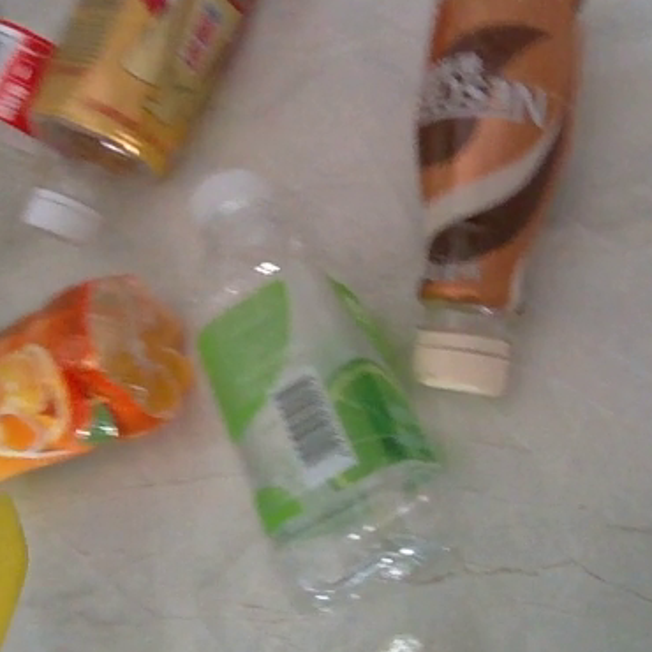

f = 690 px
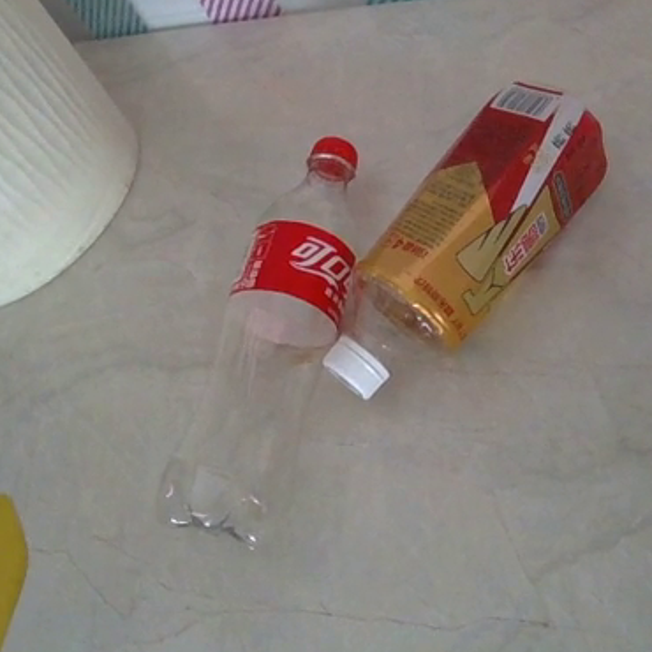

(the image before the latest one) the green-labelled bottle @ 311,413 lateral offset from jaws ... 15 millimeters left
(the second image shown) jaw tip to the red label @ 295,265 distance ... 275 millimeters
